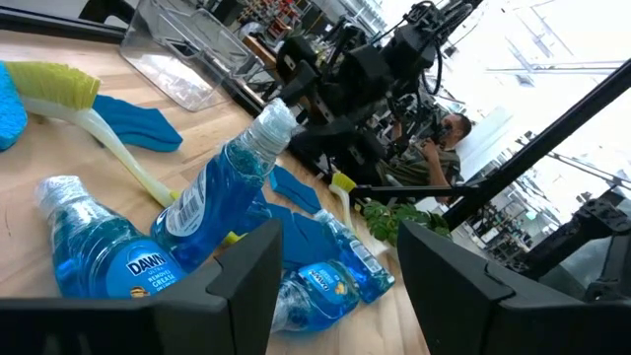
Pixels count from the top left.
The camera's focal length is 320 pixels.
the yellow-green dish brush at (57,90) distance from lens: 11.3 inches.
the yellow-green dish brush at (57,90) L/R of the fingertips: Left.
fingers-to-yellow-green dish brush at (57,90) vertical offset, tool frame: 1.4 inches up.
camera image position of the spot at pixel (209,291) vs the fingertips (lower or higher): Lower.
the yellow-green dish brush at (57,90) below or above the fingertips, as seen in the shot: Above.
